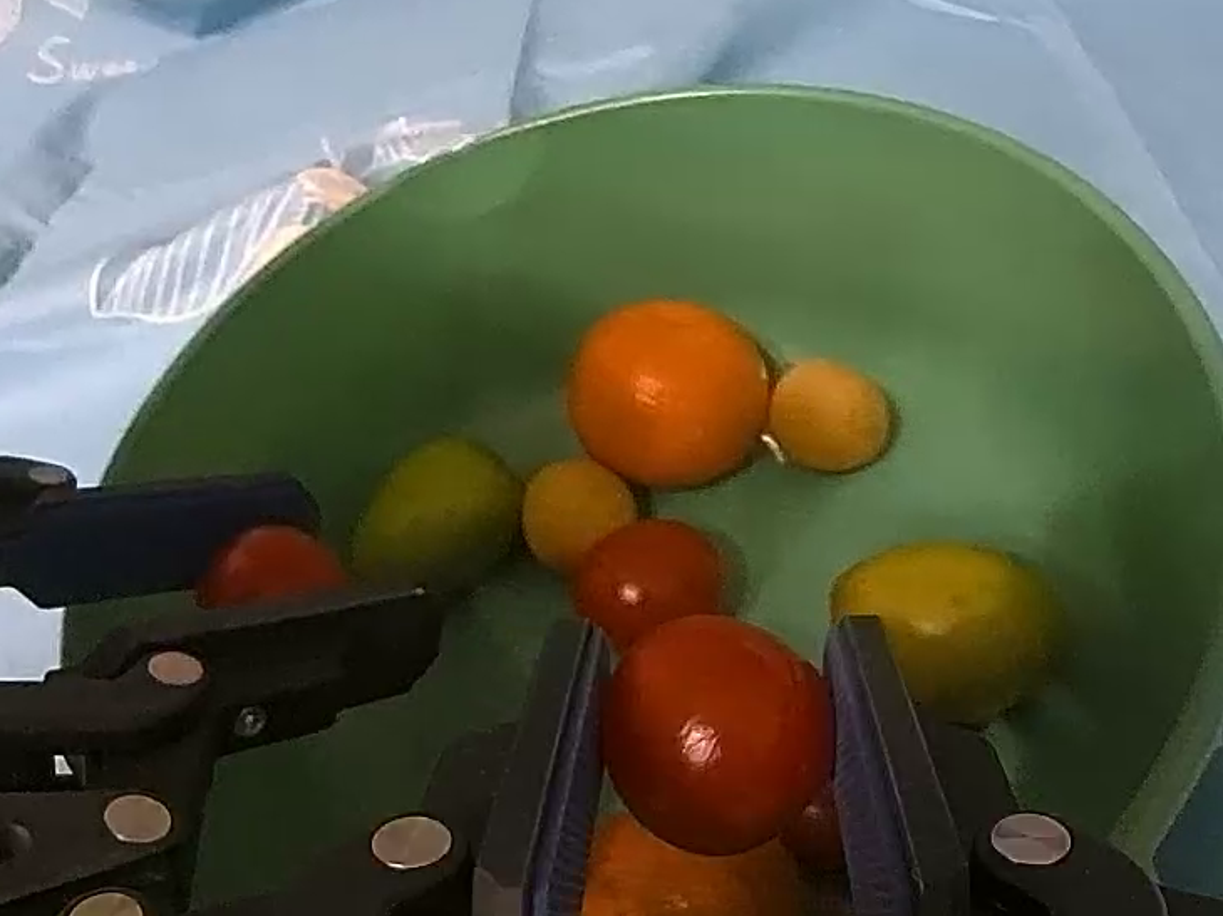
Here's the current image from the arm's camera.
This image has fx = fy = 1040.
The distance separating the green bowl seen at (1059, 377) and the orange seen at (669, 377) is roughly 85mm.
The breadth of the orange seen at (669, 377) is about 47mm.
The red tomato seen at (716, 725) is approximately 26mm in width.
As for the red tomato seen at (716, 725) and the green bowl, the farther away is the green bowl.
